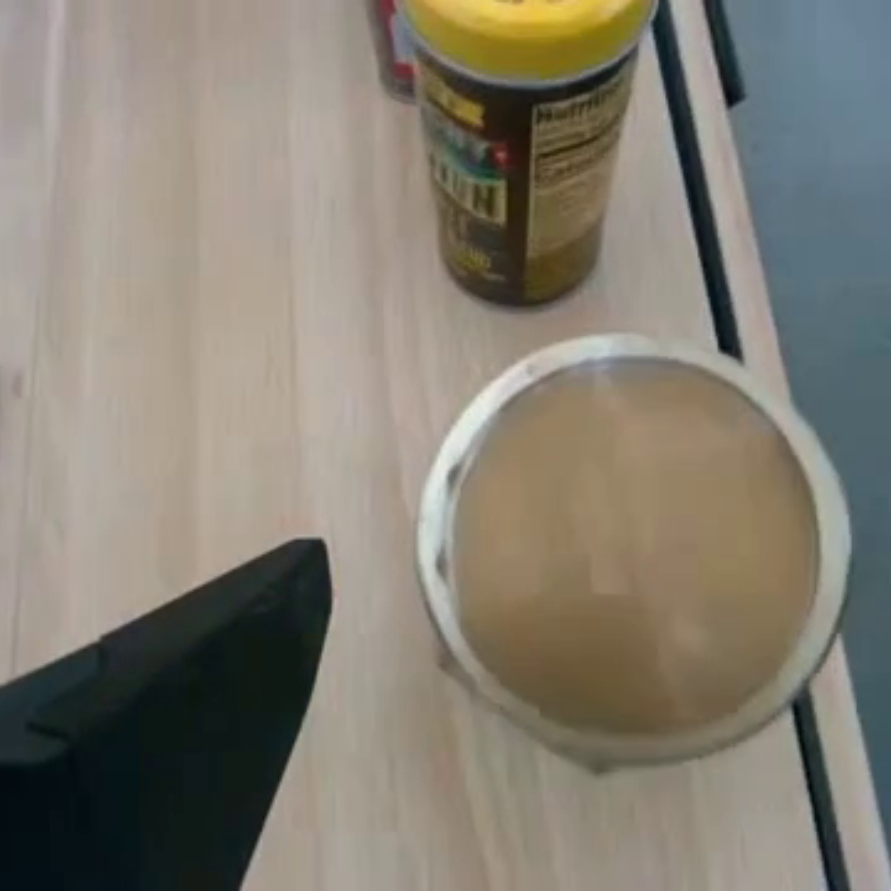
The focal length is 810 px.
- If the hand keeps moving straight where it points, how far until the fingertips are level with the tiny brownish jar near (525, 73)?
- 7.0cm
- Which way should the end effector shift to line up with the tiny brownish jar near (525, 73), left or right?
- left
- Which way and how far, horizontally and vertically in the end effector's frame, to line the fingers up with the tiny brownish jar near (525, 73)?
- 1.3cm to the left and 6.7cm up
